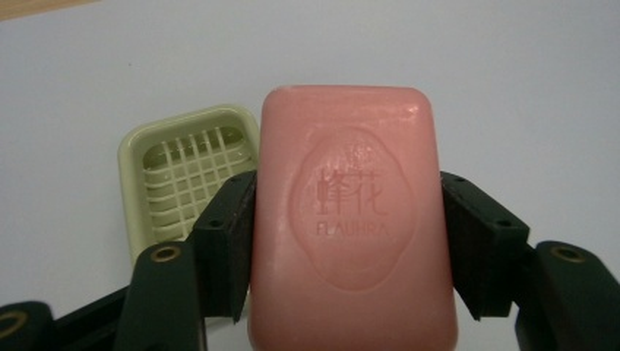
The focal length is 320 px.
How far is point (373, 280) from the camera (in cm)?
6.8
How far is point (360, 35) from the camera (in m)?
0.287
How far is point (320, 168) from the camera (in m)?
0.074
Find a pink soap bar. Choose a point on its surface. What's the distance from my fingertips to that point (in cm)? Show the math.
Where the fingertips would meet: pixel (337, 196), depth: about 11.4 cm
Pink soap bar: pixel (351, 282), depth: about 6.8 cm
Ahead = object depth - fingertip depth = 6.8 - 11.4 = -4.6 cm
Right of the fingertips: about -0.1 cm
Down from the fingertips: about 1.5 cm
Straight-line distance = sqrt(ahead^2 + right^2 + down^2) = sqrt((-4.6)^2 + (-0.1)^2 + 1.5^2) = 4.8 cm
